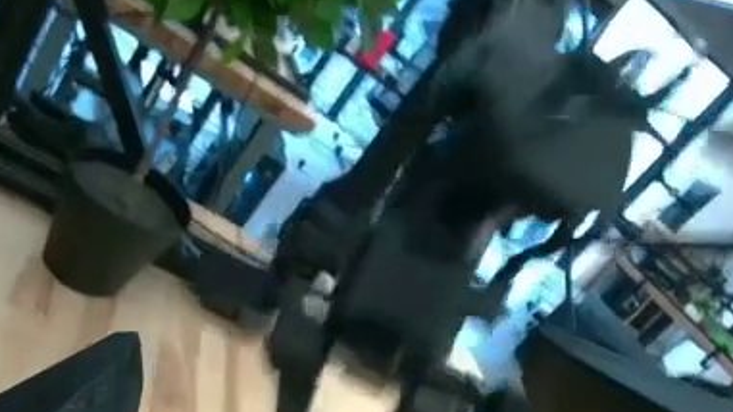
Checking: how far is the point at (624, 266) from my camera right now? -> 3951mm
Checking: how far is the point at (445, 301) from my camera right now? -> 267mm
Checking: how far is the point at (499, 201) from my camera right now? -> 261mm
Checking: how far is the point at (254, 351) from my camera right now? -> 635mm
